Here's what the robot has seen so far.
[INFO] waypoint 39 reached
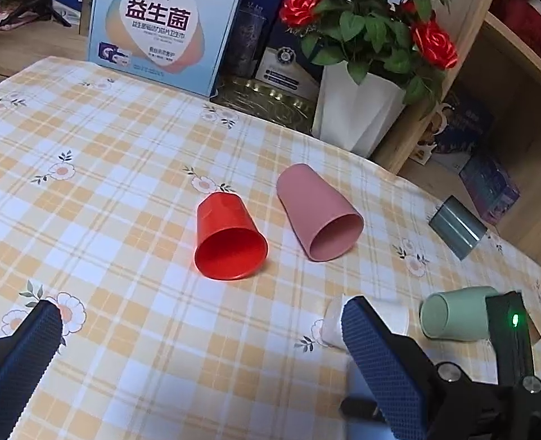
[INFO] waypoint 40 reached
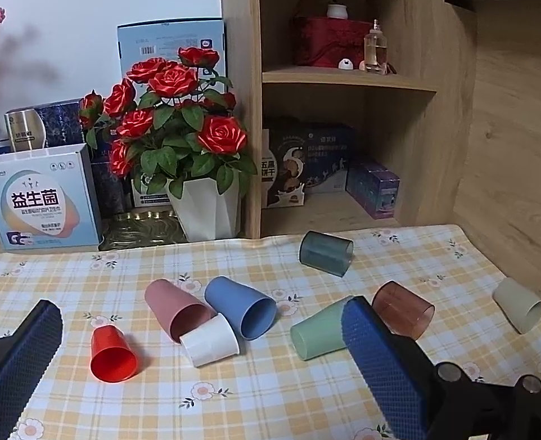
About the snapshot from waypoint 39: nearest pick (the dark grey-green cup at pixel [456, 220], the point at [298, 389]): the point at [298, 389]
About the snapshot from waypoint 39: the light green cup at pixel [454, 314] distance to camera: 13.9 inches
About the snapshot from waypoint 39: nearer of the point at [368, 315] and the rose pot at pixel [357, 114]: the point at [368, 315]
